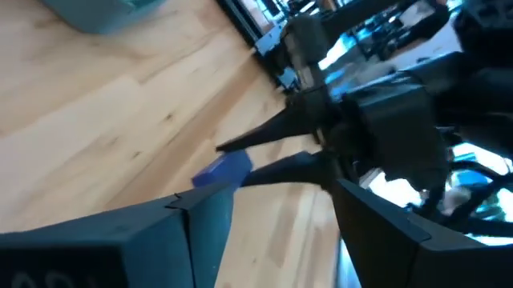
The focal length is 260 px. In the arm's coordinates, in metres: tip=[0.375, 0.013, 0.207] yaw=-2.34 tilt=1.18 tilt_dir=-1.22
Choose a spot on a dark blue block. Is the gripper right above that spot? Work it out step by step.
Dark blue block: pixel (228, 169)
Spot straight below the gripper: (94, 265)
Offset right in the image ≈ 0.028 m
Offset up in the image ≈ 0.053 m
Image right, in the arm's axes = (cos(yaw), sin(yaw)) = (cos(-2.34), sin(-2.34)) = (-0.696, -0.718)
Image up, in the arm's axes = (-sin(yaw), cos(yaw)) = (0.718, -0.696)
Move = offset right · image right + offset up · image up = 0.028 · (-0.696, -0.718) + 0.053 · (0.718, -0.696) = (0.019, -0.057) m
Goal = tip + move = (0.375, 0.013) + (0.019, -0.057) = (0.394, -0.044) m
Length of the move = √(0.019² + (-0.057)²) = 0.060 m
Lined up (within 0.02 m)? 0.060 ≥ 0.02, so no
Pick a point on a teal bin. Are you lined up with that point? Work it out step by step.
Teal bin: pixel (97, 16)
Spot straight below the gripper: (94, 265)
Offset right in the image ≈ -0.096 m
Offset up in the image ≈ 0.226 m
Image right, in the arm's axes = (cos(yaw), sin(yaw)) = (cos(-2.34), sin(-2.34)) = (-0.696, -0.718)
Image up, in the arm's axes = (-sin(yaw), cos(yaw)) = (0.718, -0.696)
Move = offset right · image right + offset up · image up = -0.096 · (-0.696, -0.718) + 0.226 · (0.718, -0.696) = (0.229, -0.088) m
Goal = tip + move = (0.375, 0.013) + (0.229, -0.088) = (0.604, -0.075) m
Length of the move = √(0.229² + (-0.088)²) = 0.245 m
Lined up (within 0.02 m)? 0.245 ≥ 0.02, so no
